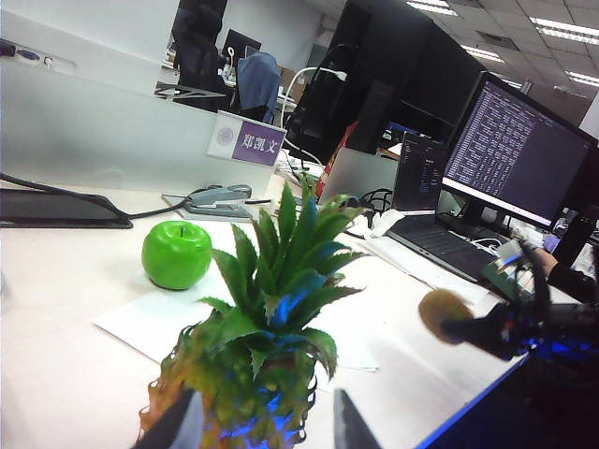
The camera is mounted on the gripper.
<question>How far ahead, along the approach direction, is the pineapple at (250, 357) from the gripper fingers (centimeters)?</question>
<answer>10.7</answer>
<question>How far left/right must the TCP travel to sit in line with the apple at (178, 247) (centimeters)? Positive means right.</question>
<answer>-13.7</answer>
<question>left or right of the gripper, the pineapple at (250, 357)?</question>
<answer>left</answer>
<question>Along the line the hand is pointing, how far ahead of the fingertips does the apple at (178, 247) lie (centimeters)?</question>
<answer>33.4</answer>
